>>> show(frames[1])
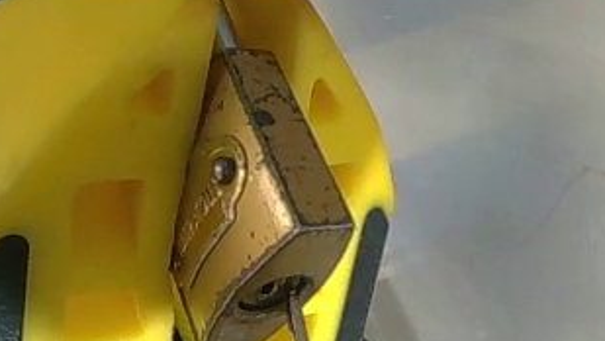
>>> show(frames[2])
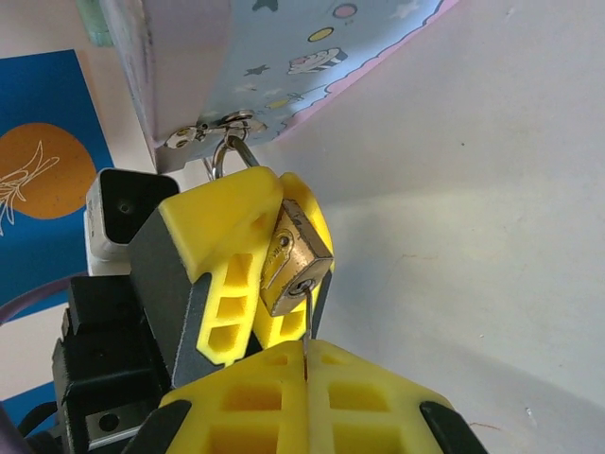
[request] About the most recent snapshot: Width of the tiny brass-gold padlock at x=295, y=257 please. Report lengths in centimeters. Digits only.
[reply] 2.0
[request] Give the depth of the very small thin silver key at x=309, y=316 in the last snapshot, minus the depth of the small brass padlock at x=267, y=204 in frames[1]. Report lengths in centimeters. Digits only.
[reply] 5.0
